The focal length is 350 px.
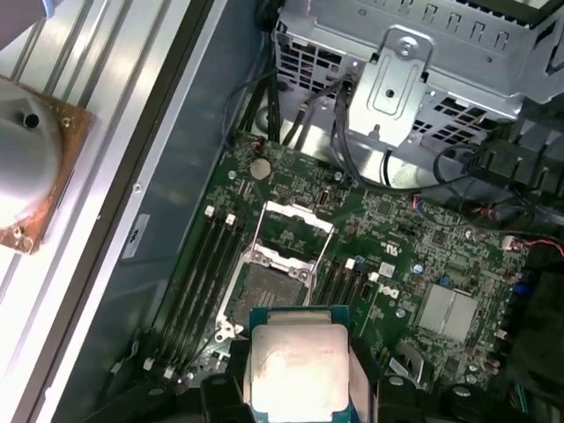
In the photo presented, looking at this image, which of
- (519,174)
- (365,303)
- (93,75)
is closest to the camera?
(519,174)

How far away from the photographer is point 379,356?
1.047 feet

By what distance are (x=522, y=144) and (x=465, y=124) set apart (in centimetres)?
4.9

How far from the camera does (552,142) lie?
0.257 meters

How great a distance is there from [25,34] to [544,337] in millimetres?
571

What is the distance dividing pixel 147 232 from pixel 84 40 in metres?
0.264

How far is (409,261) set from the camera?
12.91 inches

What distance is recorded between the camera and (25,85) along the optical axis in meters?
0.366

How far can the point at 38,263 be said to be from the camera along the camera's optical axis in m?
0.353

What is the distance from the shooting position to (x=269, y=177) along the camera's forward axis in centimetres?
33.5

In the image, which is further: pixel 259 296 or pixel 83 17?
pixel 83 17

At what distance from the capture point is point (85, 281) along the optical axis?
181mm

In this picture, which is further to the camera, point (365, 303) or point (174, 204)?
point (365, 303)

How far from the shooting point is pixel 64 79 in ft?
1.197

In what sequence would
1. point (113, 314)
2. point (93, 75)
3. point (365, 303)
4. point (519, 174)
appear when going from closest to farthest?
point (113, 314) < point (519, 174) < point (365, 303) < point (93, 75)

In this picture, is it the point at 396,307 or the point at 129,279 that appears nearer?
the point at 129,279

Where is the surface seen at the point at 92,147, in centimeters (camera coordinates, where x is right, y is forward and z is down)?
(-19.5, 36.0, -7.0)

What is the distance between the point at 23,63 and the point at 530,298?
551mm

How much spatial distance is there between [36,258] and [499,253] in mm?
456

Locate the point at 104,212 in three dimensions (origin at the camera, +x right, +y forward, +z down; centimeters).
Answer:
(-9.2, 18.2, -0.1)

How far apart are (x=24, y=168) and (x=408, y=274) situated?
365 millimetres

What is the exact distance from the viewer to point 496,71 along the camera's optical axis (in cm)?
25.5

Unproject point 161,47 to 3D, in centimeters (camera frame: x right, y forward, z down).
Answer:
(-12.5, 36.5, -17.7)
